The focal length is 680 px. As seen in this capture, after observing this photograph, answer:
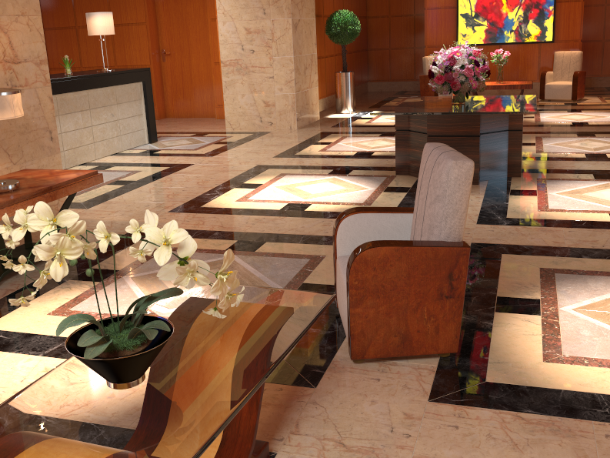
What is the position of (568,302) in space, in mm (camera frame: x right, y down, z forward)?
(1500, 419, 3875)

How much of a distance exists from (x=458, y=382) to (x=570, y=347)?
2.22 feet

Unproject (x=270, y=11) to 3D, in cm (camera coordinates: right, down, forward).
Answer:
(-56, -351, 1095)

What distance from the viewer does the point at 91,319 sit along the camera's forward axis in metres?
2.06

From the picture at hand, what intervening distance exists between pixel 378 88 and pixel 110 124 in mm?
9581

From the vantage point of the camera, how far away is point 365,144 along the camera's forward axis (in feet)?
31.4

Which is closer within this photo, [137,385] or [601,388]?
[137,385]

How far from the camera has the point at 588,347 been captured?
131 inches

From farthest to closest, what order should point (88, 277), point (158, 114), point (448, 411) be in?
1. point (158, 114)
2. point (88, 277)
3. point (448, 411)

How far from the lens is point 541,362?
10.5 feet

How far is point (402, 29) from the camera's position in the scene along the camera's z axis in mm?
17044

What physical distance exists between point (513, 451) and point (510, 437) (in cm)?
9

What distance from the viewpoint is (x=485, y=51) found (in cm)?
1454

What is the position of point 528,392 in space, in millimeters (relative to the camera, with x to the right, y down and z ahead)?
(969, 709, 2961)

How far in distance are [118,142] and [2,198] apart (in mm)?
5578

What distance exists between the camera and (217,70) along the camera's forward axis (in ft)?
42.4

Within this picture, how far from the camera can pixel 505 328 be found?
11.8 ft

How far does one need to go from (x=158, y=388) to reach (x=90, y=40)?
12770 millimetres

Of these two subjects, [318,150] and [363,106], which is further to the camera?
[363,106]

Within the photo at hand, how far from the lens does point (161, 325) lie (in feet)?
6.96

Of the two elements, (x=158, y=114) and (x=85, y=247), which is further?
(x=158, y=114)

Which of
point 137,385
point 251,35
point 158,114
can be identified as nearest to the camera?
point 137,385

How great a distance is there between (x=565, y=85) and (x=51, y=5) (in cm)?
1035
